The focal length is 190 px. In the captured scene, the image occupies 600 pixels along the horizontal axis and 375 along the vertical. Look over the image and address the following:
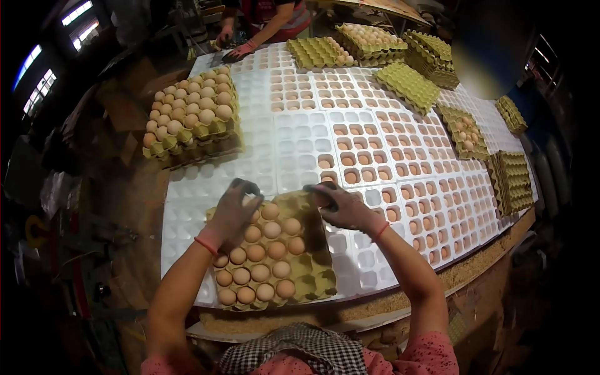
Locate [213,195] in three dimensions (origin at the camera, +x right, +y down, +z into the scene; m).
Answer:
(-0.239, 0.032, 0.554)

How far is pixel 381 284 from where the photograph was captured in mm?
431

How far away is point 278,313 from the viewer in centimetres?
56.0

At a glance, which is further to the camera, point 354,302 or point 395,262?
point 354,302

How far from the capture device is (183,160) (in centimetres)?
51.4

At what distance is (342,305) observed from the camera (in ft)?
1.866

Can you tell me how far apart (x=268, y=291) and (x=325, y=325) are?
293 millimetres

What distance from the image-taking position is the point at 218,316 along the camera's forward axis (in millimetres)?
544

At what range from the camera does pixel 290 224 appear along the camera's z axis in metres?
0.455

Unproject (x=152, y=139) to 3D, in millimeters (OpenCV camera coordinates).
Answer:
(-382, -123, 414)

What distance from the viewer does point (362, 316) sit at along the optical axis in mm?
537

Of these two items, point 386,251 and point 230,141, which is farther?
point 230,141

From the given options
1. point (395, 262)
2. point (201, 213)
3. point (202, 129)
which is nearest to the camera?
point (395, 262)

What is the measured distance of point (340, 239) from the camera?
1.713 ft

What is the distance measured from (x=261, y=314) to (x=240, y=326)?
0.299ft

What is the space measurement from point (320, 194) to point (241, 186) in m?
0.159

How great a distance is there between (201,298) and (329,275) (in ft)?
1.195

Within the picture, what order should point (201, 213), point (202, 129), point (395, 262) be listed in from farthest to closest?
point (201, 213), point (202, 129), point (395, 262)

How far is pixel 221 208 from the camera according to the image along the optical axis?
35.2 centimetres

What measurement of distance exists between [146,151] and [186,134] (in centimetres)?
15.7

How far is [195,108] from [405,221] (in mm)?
671

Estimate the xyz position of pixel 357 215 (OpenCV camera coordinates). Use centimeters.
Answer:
(12.2, 5.8, 33.9)

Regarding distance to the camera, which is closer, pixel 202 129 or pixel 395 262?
pixel 395 262
